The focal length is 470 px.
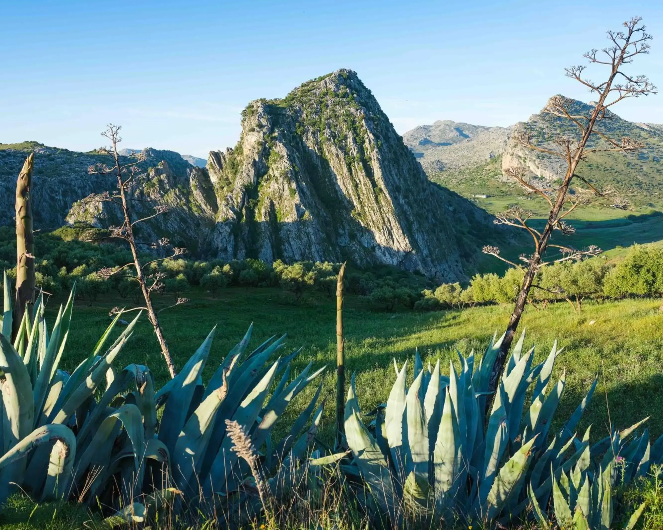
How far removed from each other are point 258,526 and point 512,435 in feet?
7.50

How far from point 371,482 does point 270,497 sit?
880 mm

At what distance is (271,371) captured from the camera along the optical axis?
3106 millimetres

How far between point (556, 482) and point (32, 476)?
3.25 metres

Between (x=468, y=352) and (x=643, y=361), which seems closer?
(x=643, y=361)

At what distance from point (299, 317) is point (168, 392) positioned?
108 ft

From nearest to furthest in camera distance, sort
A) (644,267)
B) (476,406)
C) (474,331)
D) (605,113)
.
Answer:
(476,406) < (605,113) < (474,331) < (644,267)

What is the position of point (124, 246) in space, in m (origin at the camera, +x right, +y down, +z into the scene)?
(-25.85, -2.24, 57.35)

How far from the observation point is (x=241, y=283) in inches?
1971

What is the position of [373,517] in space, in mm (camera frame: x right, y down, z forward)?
(282, 1719, 3197)

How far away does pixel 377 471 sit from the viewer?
11.1 feet

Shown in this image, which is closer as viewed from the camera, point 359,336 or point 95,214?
point 359,336

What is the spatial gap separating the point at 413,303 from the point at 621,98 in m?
42.1

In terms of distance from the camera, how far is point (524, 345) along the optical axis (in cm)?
1239

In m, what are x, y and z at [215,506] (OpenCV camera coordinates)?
(-0.70, 1.46, 2.82)

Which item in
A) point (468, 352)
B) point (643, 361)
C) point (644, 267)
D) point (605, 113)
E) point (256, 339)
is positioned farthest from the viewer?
point (644, 267)

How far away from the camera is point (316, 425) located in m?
3.27

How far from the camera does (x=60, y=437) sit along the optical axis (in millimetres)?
2373

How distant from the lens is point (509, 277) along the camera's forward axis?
33.6 metres

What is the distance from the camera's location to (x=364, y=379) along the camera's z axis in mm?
9715

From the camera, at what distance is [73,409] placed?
2.74 m

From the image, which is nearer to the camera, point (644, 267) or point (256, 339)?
point (256, 339)

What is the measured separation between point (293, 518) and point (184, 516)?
0.65 metres
